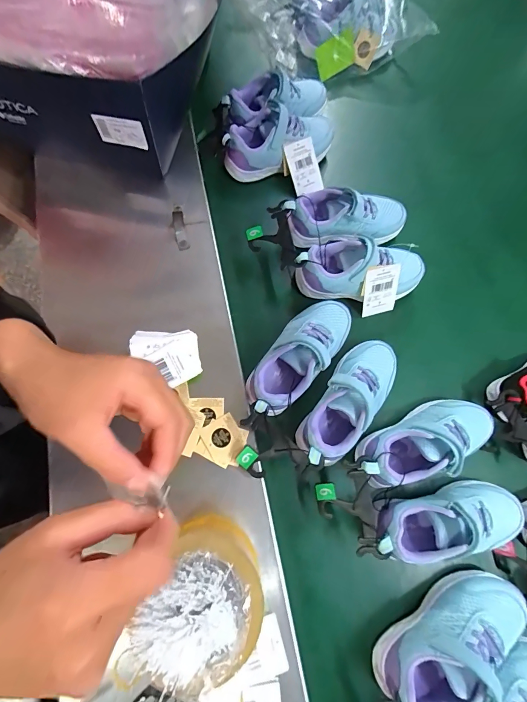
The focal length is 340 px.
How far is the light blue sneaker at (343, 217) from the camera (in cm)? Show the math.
Edges: (287, 220), (406, 214)
Physical span parallel to the image plane ≈ 17.3 cm
Span in the image = √((406 - 287)² + (220 - 214)²) = 119 px
Depth = focal length · physical span / span in the image = 340 · 17.3 / 119 = 49.4 cm
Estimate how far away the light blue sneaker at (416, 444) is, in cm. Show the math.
Edges: (368, 482), (489, 412)
Physical span parallel to the image plane ≈ 17.0 cm
Span in the image = √((489 - 368)² + (482 - 412)²) = 140 px
Depth = focal length · physical span / span in the image = 340 · 17.0 / 140 = 41.3 cm
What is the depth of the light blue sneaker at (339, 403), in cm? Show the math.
Edges: (386, 343), (311, 463)
Physical span parallel to the image plane ≈ 17.4 cm
Span in the image = √((386 - 311)² + (463 - 343)²) = 142 px
Depth = focal length · physical span / span in the image = 340 · 17.4 / 142 = 41.7 cm
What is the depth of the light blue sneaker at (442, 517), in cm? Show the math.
Edges: (378, 536), (521, 505)
Physical span parallel to the image plane ≈ 17.0 cm
Span in the image = √((521 - 378)² + (536 - 505)²) = 146 px
Depth = focal length · physical span / span in the image = 340 · 17.0 / 146 = 39.6 cm
